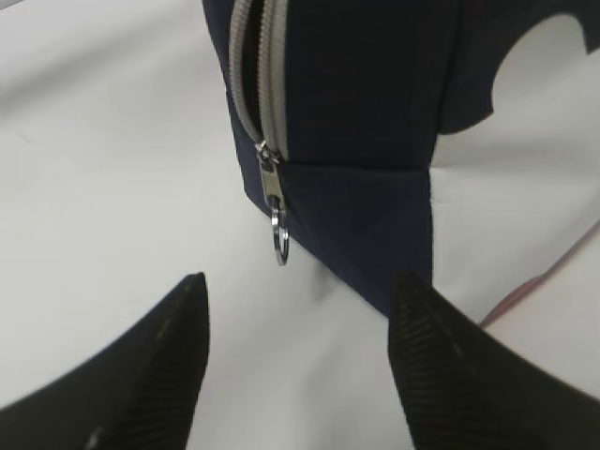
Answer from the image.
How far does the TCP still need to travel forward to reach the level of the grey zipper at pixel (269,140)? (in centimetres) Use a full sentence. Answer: The gripper's remaining advance to be level with the grey zipper at pixel (269,140) is 5.3 cm.
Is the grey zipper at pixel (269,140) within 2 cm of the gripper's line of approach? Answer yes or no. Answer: no
